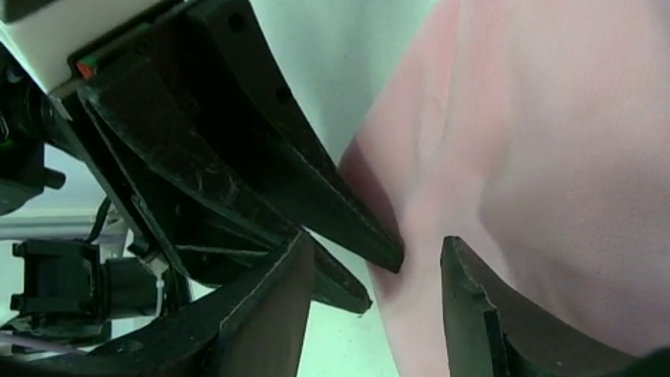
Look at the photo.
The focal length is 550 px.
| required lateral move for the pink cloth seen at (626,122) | Right |
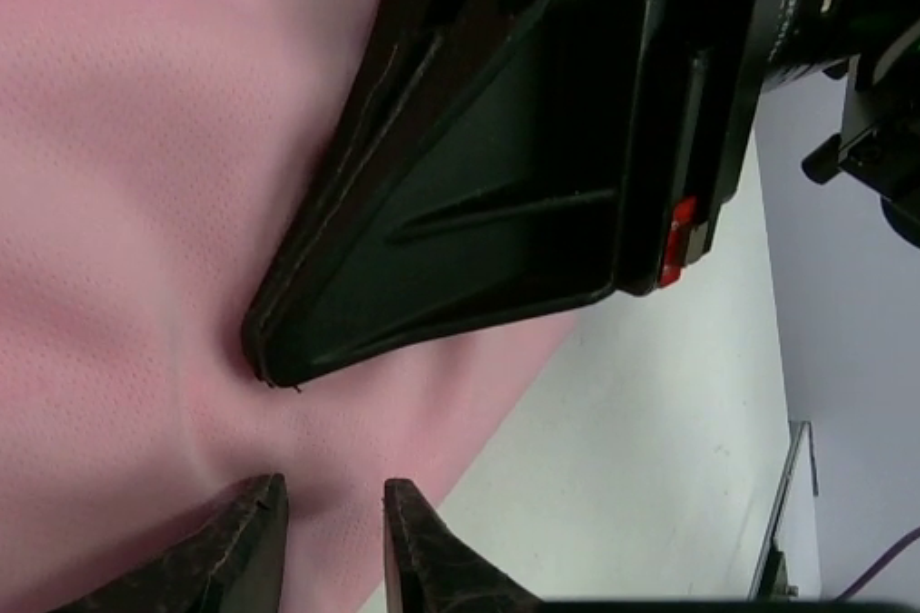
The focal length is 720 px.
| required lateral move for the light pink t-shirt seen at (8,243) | Left |
